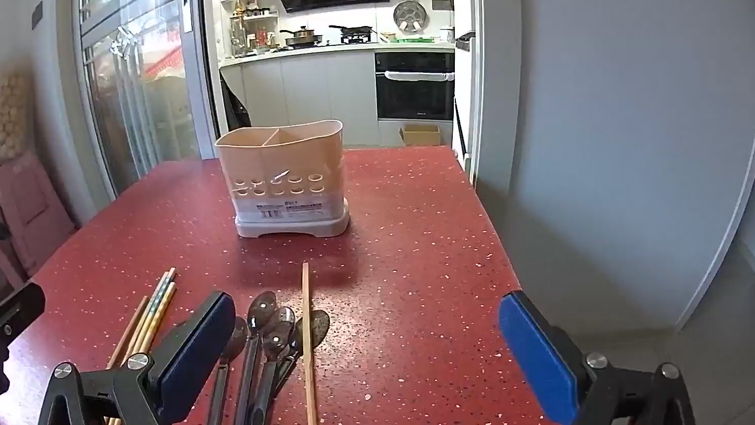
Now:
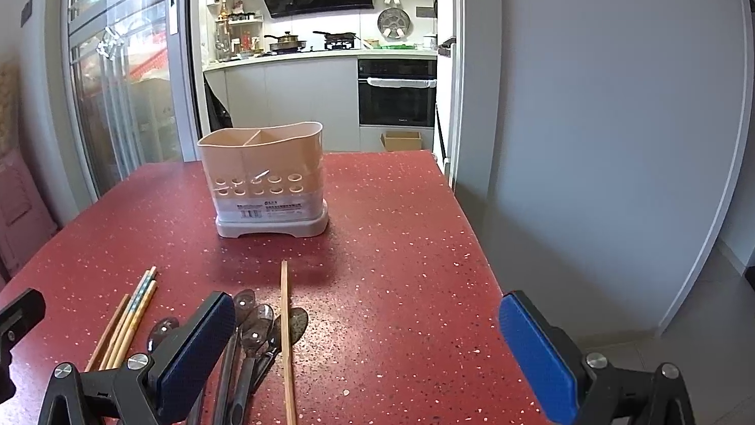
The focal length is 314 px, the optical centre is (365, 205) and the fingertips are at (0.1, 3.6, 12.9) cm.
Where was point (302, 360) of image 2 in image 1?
[324, 363]
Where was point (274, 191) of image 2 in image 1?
[294, 192]
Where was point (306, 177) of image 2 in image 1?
[327, 177]
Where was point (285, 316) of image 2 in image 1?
[306, 319]
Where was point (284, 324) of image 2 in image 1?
[305, 327]
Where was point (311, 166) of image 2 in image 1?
[332, 166]
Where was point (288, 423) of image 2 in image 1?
out of view
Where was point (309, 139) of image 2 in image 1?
[329, 139]
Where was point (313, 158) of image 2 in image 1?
[333, 157]
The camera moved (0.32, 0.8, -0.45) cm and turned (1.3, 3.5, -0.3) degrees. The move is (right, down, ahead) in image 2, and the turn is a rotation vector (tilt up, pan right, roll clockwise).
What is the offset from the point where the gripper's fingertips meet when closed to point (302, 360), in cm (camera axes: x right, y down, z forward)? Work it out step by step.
Match in image 1: (324, 363)
Lens distortion: too large to triangulate
Depth by eye ~ 23.3 cm
Right of the camera ~ -5.2 cm
Down from the camera ~ 12.8 cm
Offset = (right, down, depth) - fingertips = (-5.2, 12.8, 23.3) - (0.1, 3.6, 12.9) = (-5.3, 9.2, 10.4) cm
If I closed now, would that point be between the fingertips? no
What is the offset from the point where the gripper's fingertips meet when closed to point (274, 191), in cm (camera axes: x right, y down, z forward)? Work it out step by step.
Match in image 1: (294, 192)
Lens distortion: small
Without the rotation = (294, 192) rotated by (-1.3, -3.5, 0.3) degrees = (274, 199)
Parallax in y = 199 - 191 = 8 px, too small to triangulate
Depth by eye ~ 36.8 cm
Right of the camera ~ -11.0 cm
Down from the camera ~ -1.6 cm
Offset = (right, down, depth) - fingertips = (-11.0, -1.6, 36.8) - (0.1, 3.6, 12.9) = (-11.1, -5.2, 23.9) cm
If I closed now, would that point be between the fingertips? no
